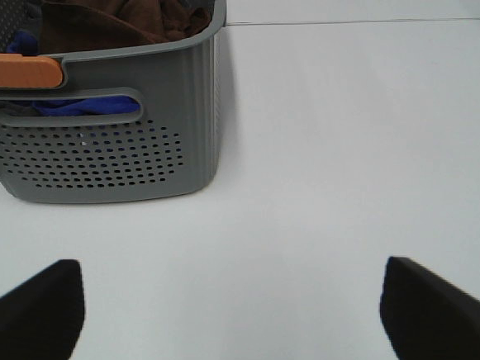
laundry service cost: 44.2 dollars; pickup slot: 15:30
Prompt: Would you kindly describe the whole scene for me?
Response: A grey plastic basket with small holes and an orange handle sits on a white surface, holding brown and blue fabric. The rest of the surface is mostly empty. Two dark gripper fingers reach in from the bottom corners.

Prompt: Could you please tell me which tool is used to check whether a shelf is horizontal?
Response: A spirit level

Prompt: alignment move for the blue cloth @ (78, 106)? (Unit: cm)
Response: Go 12.1 centimeters left and 1.1 centimeters up.

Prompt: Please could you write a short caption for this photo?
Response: A basket of fabric waits on a clean white table.

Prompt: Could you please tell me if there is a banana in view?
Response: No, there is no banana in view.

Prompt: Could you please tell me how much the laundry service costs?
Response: 44.2 dollars

